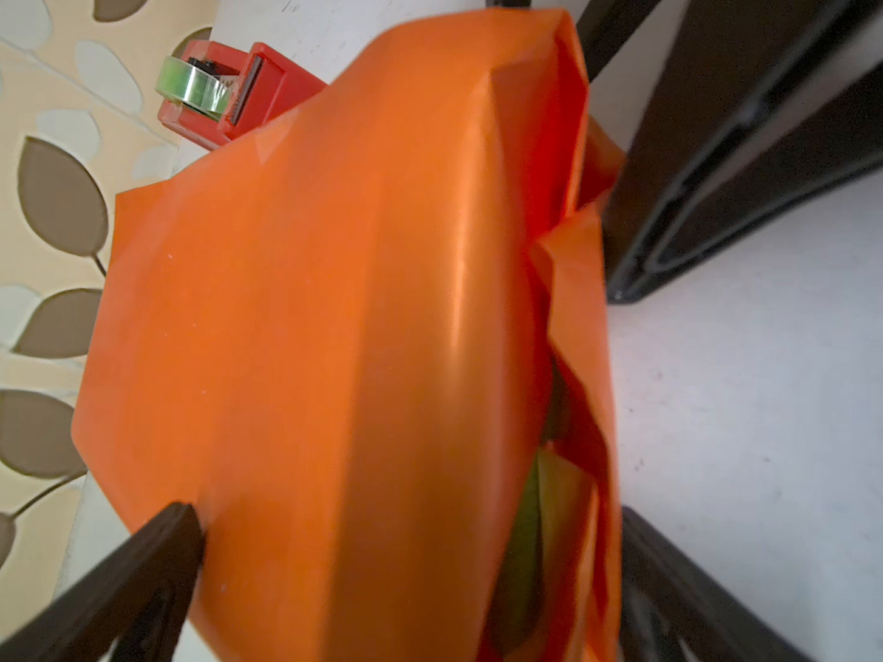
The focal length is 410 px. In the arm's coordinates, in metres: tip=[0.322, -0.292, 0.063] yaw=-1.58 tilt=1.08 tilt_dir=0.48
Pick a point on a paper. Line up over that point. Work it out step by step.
Paper: at (326, 316)
Where the gripper would land: (400, 536)
Gap right in the image: about 0.008 m (as if seen from straight overhead; perspective puts the point's pixel left of the landing spot)
Gap up in the image: about 0.039 m
Image right, in the arm's axes = (cos(yaw), sin(yaw)) = (cos(-1.58), sin(-1.58)) = (-0.009, -1.000)
Image up, in the arm's axes = (-sin(yaw), cos(yaw)) = (1.000, -0.009)
Move = gap right * image right + gap up * image up = 0.008 * (-0.009, -1.000) + 0.039 * (1.000, -0.009) = (0.039, -0.008) m
Goal = tip + move = (0.322, -0.292) + (0.039, -0.008) = (0.361, -0.300) m
Distance to move = sqrt(0.039^2 + (-0.008)^2) = 0.040 m
Lined up to begin with (within 0.02 m)? 0.040 >= 0.02, so no
